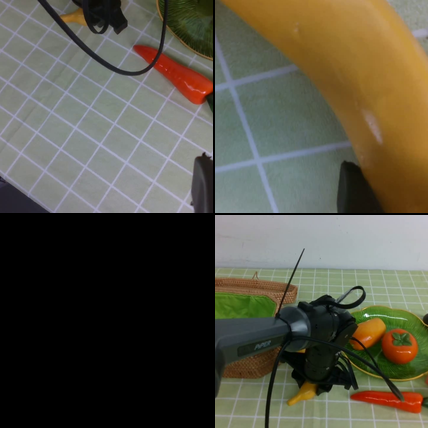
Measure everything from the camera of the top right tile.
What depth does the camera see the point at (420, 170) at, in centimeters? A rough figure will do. 9 cm
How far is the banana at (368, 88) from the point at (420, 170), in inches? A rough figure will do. 1 in
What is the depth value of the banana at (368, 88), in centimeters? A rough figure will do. 9 cm
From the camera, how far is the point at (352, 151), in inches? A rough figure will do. 5 in
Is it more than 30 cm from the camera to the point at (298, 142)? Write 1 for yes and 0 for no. 0
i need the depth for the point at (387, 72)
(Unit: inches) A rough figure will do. 3 in
